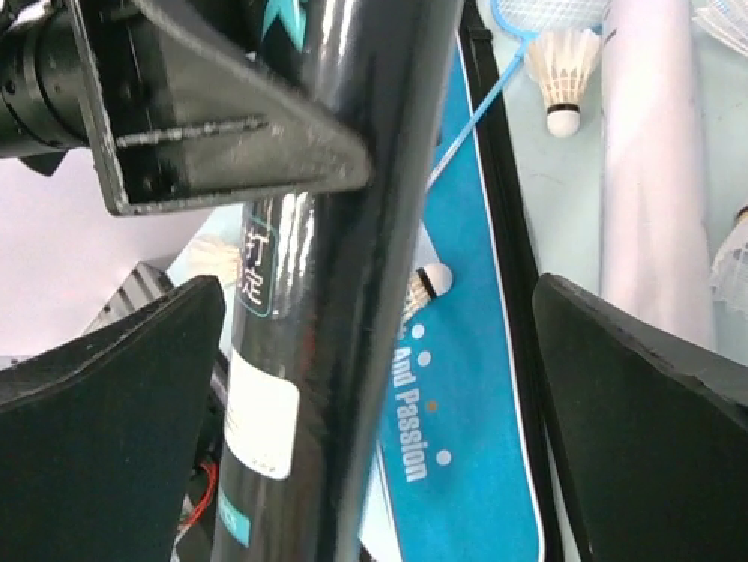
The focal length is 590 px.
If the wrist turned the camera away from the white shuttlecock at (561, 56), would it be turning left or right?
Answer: Left
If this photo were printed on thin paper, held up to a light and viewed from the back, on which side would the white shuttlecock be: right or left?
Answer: Left
